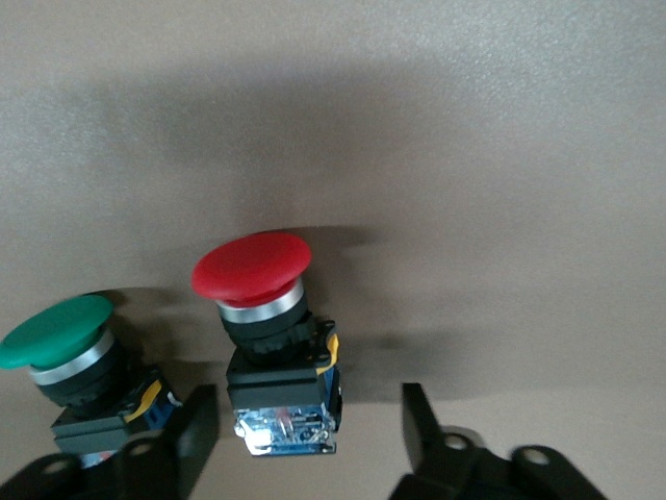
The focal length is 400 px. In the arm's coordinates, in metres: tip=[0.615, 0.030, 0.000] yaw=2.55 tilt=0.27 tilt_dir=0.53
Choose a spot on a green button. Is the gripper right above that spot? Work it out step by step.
Green button: at (73, 365)
Going straight down, the gripper lands at: (308, 398)
Offset right in the image ≈ -0.083 m
Offset up in the image ≈ 0.025 m
Image right, in the arm's axes = (cos(yaw), sin(yaw)) = (cos(2.55), sin(2.55)) = (-0.830, 0.558)
Image up, in the arm's axes = (-sin(yaw), cos(yaw)) = (-0.558, -0.830)
Move = offset right × image right + offset up × image up = -0.083 × (-0.830, 0.558) + 0.025 × (-0.558, -0.830) = (0.055, -0.067) m
Target = tip + move = (0.615, 0.030) + (0.055, -0.067) = (0.670, -0.037) m
Length of the move = √(0.055² + (-0.067)²) = 0.087 m
Lined up (within 0.02 m)? 0.087 ≥ 0.02, so no
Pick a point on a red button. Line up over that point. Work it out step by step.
Red button: at (273, 345)
Going straight down, the gripper lands at: (308, 398)
Offset right in the image ≈ -0.009 m
Offset up in the image ≈ 0.036 m
Image right, in the arm's axes = (cos(yaw), sin(yaw)) = (cos(2.55), sin(2.55)) = (-0.830, 0.558)
Image up, in the arm's axes = (-sin(yaw), cos(yaw)) = (-0.558, -0.830)
Move = offset right × image right + offset up × image up = -0.009 × (-0.830, 0.558) + 0.036 × (-0.558, -0.830) = (-0.013, -0.035) m
Target = tip + move = (0.615, 0.030) + (-0.013, -0.035) = (0.602, -0.005) m
Length of the move = √((-0.013)² + (-0.035)²) = 0.037 m
Lined up before moving (within 0.02 m)? 0.037 ≥ 0.02, so no
